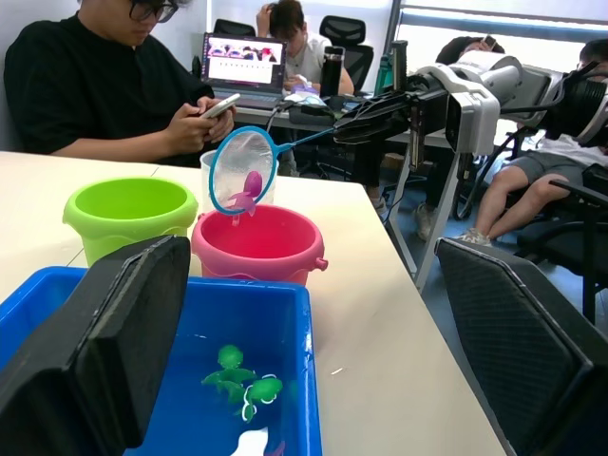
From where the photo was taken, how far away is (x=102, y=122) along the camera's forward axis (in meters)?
0.870

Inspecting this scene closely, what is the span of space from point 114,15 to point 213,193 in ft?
2.636

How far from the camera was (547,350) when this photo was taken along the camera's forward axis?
2.38 inches

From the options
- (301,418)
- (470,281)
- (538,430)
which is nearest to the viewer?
(538,430)

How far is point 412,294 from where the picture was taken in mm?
418

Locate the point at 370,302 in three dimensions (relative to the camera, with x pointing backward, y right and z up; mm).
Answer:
(-403, 75, -79)

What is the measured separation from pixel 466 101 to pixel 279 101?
3.447ft

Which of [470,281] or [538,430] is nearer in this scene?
[538,430]

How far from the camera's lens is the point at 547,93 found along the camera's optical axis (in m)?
0.363

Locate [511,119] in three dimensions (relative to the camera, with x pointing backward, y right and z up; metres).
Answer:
(-0.398, 0.229, 0.121)

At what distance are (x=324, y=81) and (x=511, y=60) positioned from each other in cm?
103.4

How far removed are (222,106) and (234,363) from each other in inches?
26.88

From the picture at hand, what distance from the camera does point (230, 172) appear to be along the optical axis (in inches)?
11.72

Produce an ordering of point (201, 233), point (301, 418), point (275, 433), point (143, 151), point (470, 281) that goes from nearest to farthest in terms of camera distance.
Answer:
1. point (470, 281)
2. point (301, 418)
3. point (275, 433)
4. point (201, 233)
5. point (143, 151)

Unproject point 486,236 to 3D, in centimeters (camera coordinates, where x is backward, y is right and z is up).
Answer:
(-188.9, 95.5, -3.1)

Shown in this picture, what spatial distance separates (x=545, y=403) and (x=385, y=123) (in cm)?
30.2

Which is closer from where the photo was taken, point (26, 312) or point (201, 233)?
point (26, 312)

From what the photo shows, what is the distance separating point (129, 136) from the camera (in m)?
0.916

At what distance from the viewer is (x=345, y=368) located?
32.0 cm

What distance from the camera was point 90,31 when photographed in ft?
2.786

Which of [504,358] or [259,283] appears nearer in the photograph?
[504,358]

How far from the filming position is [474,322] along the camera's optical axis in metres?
0.082

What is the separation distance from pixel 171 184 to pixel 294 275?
186mm
